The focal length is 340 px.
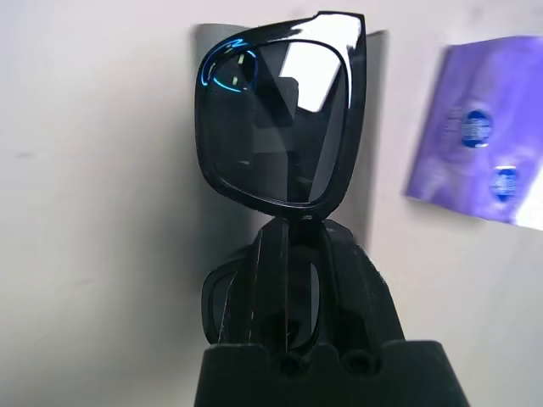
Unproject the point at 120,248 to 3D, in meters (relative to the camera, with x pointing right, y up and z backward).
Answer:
(-0.082, -0.025, -0.185)

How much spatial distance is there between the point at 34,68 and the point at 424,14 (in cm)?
24.5

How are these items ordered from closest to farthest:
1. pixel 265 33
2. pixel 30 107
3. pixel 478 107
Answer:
pixel 265 33 → pixel 30 107 → pixel 478 107

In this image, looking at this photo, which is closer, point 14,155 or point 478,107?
point 14,155

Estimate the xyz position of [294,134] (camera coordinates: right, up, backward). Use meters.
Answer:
(0.009, 0.023, -0.111)

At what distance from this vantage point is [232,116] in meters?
0.106

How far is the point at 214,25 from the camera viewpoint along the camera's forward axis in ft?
0.578

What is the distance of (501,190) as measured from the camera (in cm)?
22.3

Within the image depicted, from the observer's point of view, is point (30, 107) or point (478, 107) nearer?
point (30, 107)

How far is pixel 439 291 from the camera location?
336mm

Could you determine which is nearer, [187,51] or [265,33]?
[265,33]

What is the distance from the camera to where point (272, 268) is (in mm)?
95

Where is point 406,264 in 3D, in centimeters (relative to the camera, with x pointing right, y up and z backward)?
(12.5, -5.6, -30.2)

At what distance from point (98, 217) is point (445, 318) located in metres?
0.351

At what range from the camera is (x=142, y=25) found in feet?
0.530

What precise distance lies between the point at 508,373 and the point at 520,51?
0.459 meters

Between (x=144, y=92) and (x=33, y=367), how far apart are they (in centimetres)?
16.0

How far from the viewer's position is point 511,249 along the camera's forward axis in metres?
0.379

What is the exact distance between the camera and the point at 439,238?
0.313 metres

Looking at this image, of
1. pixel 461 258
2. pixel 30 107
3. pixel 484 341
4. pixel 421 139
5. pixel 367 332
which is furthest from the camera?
pixel 484 341

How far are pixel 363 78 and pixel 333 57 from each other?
0.012m

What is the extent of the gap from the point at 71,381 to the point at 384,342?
0.199 m

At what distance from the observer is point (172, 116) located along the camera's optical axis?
179 millimetres
